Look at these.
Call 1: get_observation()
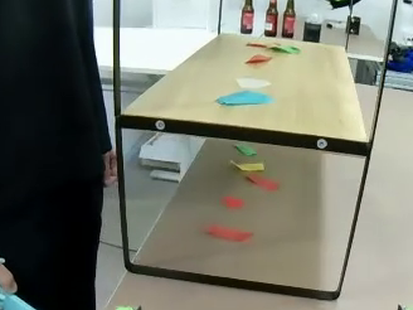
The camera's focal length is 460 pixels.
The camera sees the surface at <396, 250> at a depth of 19 in.
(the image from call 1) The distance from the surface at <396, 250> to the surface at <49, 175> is 18 in.
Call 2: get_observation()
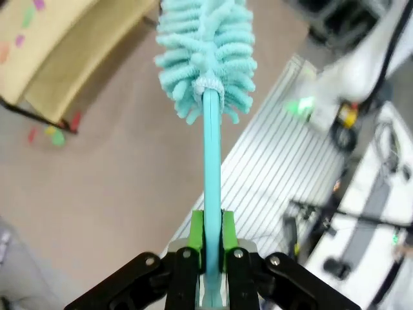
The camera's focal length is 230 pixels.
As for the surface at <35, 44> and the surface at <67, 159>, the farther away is the surface at <67, 159>.
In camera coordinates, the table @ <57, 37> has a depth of 11 in.
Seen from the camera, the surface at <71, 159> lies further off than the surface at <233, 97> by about 18 in.
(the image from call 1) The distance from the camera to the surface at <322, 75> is 20 in.
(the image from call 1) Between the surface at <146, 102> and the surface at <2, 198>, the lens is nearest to the surface at <146, 102>.
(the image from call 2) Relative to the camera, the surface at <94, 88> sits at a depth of 24 in.
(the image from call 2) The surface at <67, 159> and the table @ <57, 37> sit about 16 in from each other.
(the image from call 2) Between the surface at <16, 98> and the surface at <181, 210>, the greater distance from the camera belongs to the surface at <181, 210>.
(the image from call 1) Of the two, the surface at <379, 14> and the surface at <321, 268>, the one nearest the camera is the surface at <321, 268>.
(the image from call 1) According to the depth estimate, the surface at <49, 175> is 25 in from the camera.
